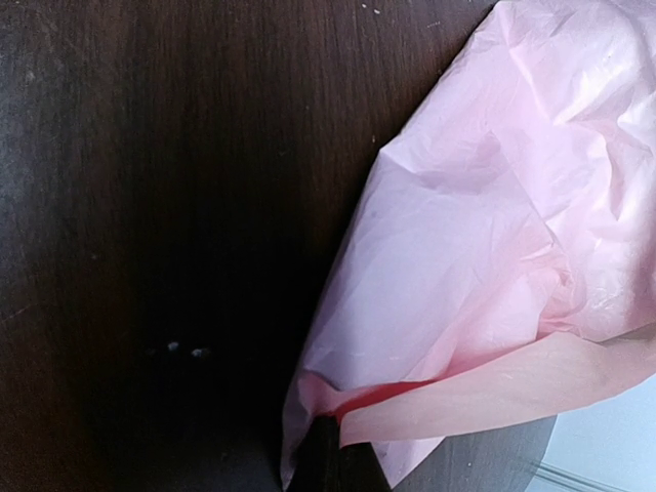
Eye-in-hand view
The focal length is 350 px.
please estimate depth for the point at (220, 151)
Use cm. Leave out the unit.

7.1

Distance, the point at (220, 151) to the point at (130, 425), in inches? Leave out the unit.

2.6

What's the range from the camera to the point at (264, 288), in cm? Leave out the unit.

8.3

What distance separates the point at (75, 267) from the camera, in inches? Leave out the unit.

2.1

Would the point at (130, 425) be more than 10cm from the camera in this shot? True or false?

false

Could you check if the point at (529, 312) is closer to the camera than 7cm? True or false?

false

